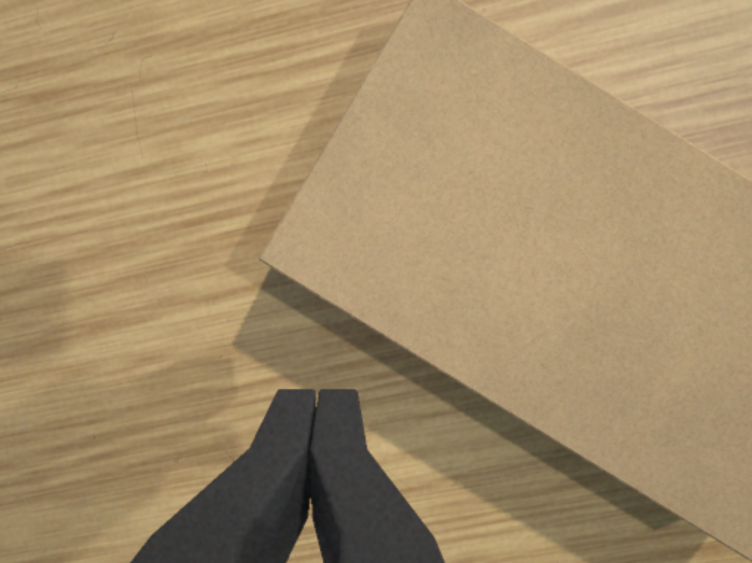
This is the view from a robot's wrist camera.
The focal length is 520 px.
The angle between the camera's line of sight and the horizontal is 82 degrees.
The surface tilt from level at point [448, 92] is 0 degrees.
